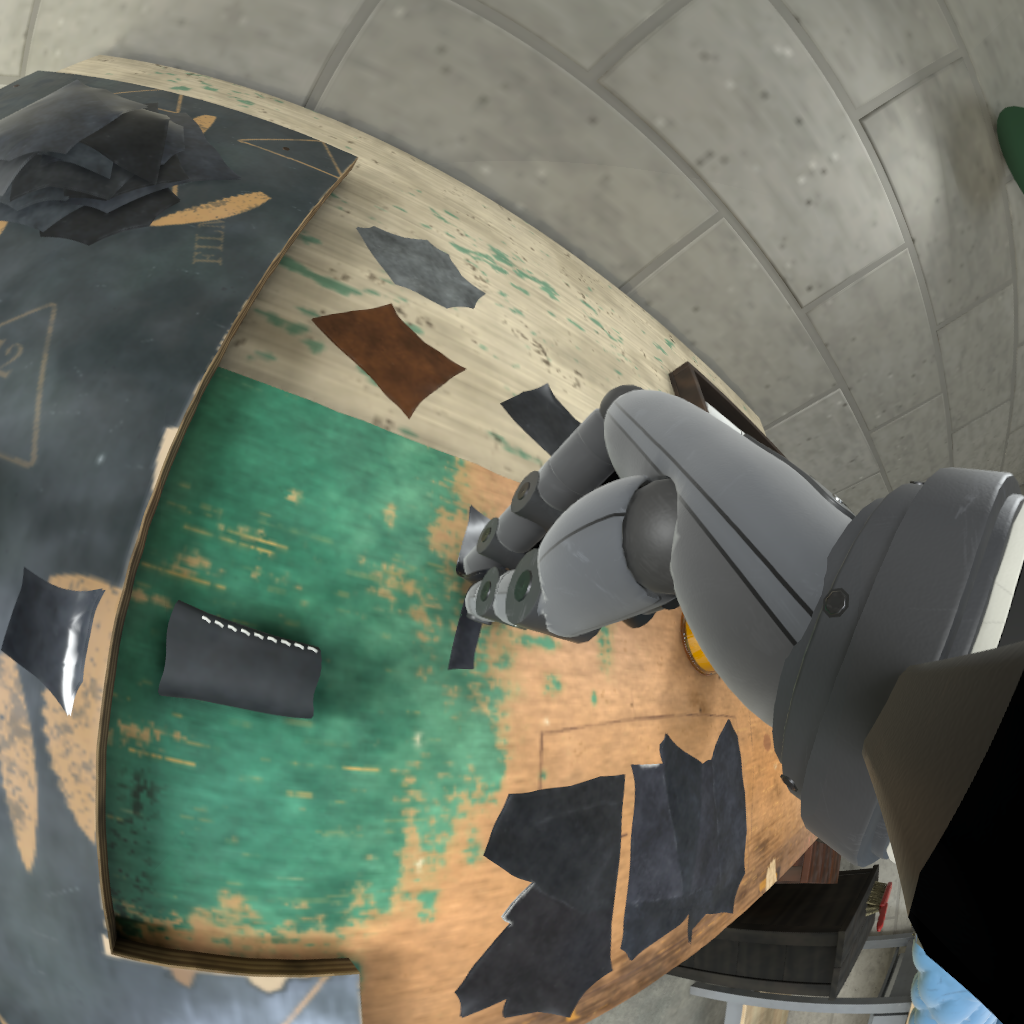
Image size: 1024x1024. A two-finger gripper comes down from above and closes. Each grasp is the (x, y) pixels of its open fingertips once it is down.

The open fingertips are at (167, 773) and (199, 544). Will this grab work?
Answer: Yes

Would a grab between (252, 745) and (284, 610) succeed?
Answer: Yes

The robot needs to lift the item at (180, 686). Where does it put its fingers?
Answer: [[231, 742], [253, 597]]

